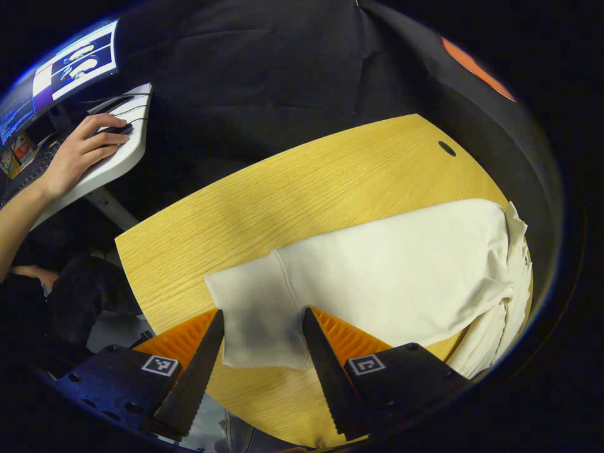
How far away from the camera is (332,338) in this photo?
101mm

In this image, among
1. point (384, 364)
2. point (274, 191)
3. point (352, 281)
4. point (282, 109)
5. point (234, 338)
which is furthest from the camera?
point (282, 109)

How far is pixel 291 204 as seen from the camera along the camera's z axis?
0.689 feet

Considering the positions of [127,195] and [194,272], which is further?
[127,195]

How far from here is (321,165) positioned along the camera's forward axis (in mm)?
249

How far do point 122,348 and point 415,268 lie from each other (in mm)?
250

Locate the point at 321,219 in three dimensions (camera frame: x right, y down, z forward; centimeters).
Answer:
(2.0, -0.8, 20.6)

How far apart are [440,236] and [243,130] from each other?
29.34 inches

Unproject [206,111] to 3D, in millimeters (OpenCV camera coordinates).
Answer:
(-322, -482, 554)

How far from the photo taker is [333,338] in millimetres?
101

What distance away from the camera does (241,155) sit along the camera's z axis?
0.790m

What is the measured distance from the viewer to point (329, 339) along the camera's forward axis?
100 mm

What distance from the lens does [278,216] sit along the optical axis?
20.0 cm

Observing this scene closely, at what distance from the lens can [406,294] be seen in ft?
0.574

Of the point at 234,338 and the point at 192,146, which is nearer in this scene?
the point at 234,338

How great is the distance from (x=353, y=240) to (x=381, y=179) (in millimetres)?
121

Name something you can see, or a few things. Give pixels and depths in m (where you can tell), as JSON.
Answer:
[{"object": "small white desk", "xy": [124, 156], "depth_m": 0.190}, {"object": "monitor", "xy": [55, 69]}]

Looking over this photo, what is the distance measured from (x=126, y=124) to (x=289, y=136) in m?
0.615
